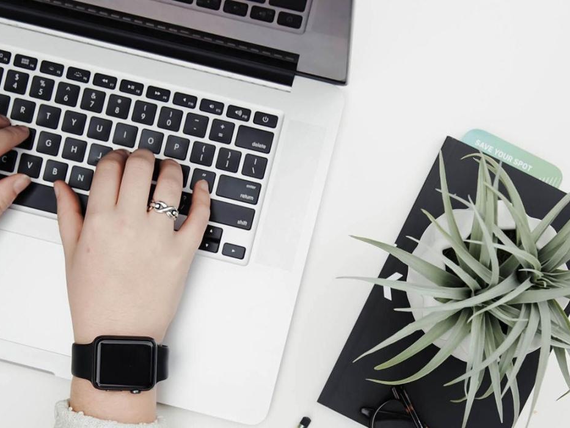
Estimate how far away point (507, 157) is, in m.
0.61
